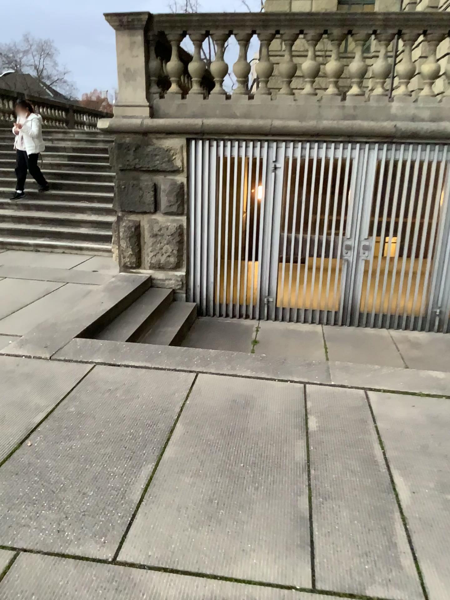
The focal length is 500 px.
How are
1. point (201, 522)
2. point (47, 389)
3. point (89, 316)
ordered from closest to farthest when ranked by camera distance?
1. point (201, 522)
2. point (47, 389)
3. point (89, 316)

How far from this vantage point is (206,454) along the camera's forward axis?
255 cm

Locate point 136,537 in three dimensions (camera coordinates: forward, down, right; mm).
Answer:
(1978, 967, -350)

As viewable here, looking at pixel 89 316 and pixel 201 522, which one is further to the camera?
pixel 89 316

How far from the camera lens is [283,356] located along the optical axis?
3852 mm

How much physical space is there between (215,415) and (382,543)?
3.96 feet

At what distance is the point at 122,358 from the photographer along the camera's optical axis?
12.0ft

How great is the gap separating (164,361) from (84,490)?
1.49m

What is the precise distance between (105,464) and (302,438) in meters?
1.05

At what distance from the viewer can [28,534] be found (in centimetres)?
196

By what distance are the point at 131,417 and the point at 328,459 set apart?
1125 mm

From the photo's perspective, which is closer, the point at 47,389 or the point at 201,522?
the point at 201,522

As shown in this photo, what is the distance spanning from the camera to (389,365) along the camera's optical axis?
12.2 feet

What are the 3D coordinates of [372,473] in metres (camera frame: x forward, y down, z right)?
(2.44, 0.88, 0.73)

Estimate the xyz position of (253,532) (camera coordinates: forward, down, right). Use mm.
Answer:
(2037, 976, 119)

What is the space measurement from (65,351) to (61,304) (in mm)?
1159

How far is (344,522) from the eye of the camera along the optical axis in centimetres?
211

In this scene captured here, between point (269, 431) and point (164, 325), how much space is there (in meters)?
2.27

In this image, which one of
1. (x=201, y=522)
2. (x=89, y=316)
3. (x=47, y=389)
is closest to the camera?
(x=201, y=522)

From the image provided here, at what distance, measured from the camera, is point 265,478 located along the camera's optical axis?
2.38m

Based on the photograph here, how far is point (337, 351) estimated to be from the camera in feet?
13.3

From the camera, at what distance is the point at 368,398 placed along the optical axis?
3.19 m
